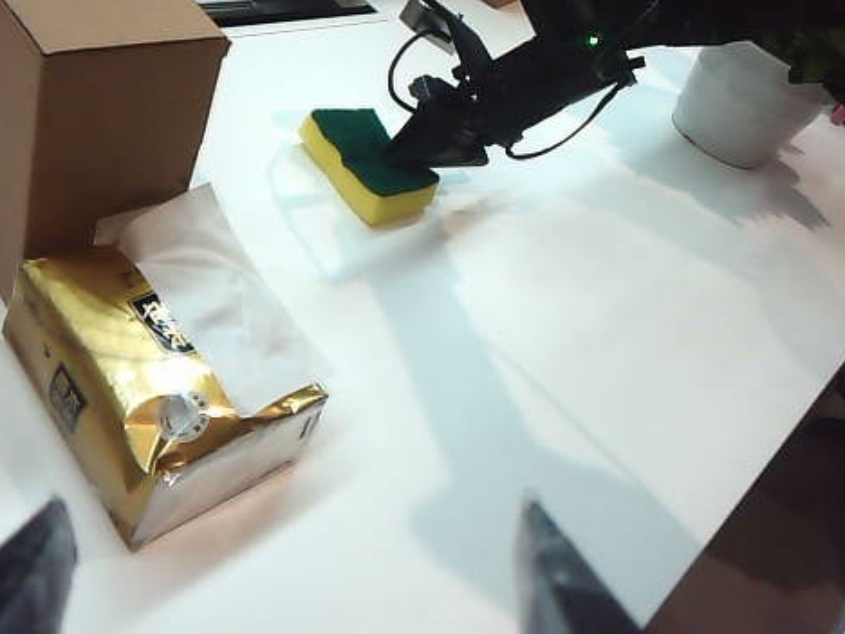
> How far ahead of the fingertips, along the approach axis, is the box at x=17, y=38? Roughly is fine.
About 0.27 metres
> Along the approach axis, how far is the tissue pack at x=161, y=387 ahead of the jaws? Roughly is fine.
About 0.21 metres
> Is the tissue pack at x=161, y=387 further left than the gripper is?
Yep
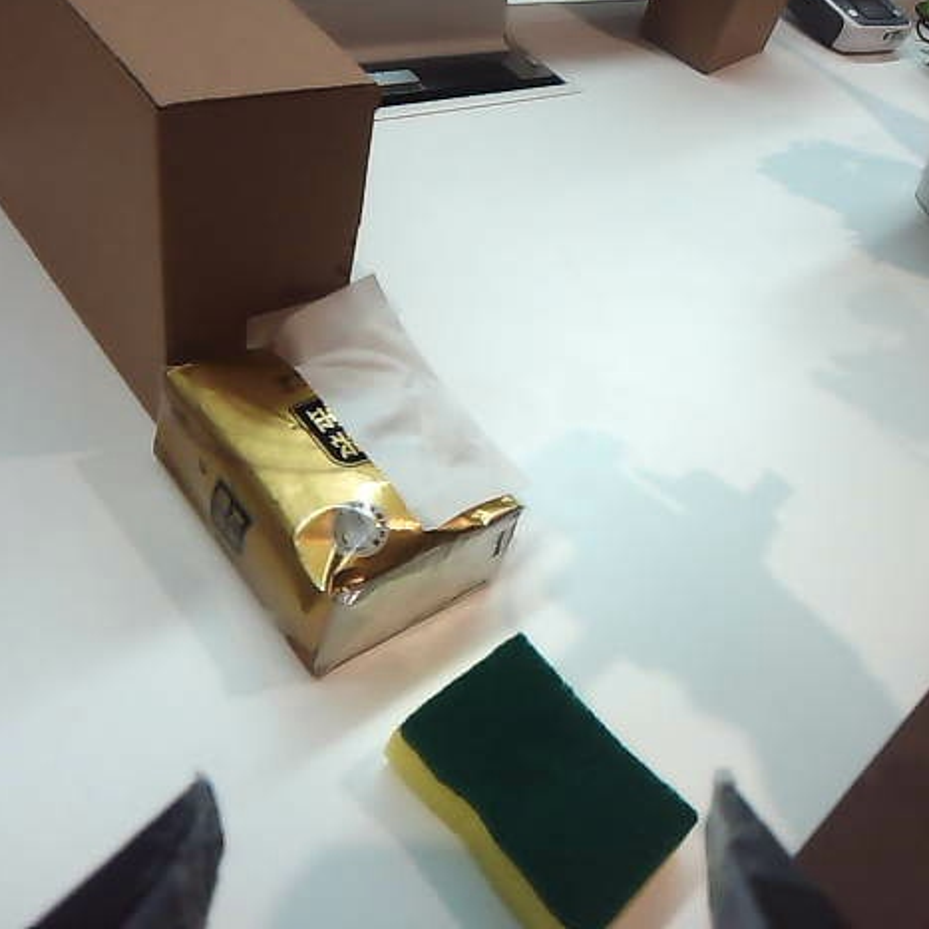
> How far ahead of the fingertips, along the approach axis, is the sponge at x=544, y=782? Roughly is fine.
About 0.17 metres
